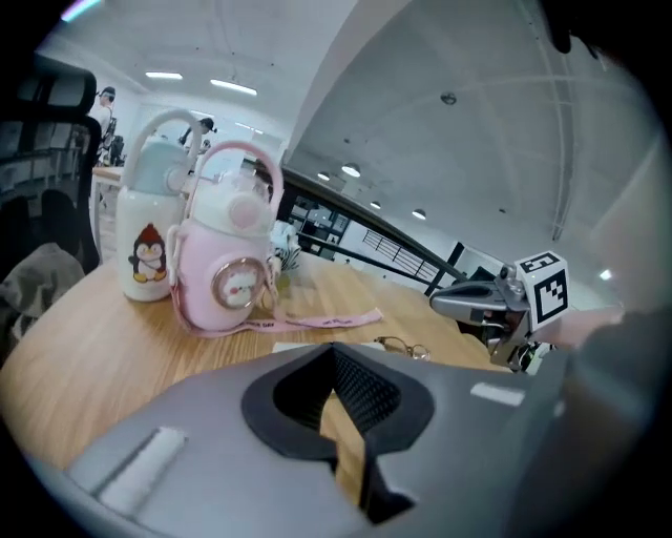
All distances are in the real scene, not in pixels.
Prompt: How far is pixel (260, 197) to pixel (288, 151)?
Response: 5.68 m

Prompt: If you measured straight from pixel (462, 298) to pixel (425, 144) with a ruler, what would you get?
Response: 4.34 m

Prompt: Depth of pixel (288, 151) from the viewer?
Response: 4.38 m

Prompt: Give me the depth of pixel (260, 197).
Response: 0.14 m

